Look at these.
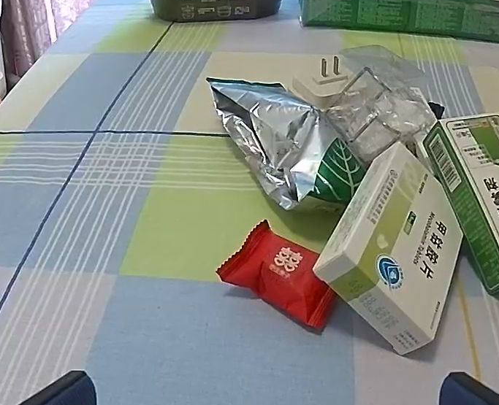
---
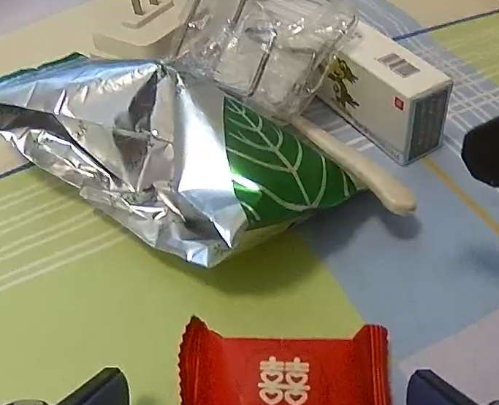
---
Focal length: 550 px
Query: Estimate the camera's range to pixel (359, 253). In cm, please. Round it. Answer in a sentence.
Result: Pixel (359, 253) sits about 20 centimetres away.
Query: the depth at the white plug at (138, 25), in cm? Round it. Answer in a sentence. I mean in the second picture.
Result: I'd estimate 28 centimetres.
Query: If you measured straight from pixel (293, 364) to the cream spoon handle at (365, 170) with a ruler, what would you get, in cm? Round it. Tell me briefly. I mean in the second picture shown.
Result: Around 9 centimetres.
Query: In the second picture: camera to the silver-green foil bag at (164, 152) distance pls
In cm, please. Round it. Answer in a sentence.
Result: It's roughly 20 centimetres from the lens.
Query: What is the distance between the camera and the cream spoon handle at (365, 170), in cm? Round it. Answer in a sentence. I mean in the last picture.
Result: I'd say 20 centimetres.
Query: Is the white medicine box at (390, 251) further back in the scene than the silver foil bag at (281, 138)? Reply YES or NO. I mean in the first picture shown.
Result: NO.
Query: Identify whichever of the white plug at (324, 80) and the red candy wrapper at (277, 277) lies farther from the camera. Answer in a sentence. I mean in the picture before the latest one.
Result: I think the white plug.
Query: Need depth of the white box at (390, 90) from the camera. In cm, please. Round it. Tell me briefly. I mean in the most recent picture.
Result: About 21 centimetres.
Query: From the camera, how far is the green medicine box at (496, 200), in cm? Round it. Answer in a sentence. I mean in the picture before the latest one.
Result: Its depth is about 30 centimetres.
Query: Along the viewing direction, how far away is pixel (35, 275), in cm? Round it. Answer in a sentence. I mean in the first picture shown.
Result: The depth is 33 centimetres.
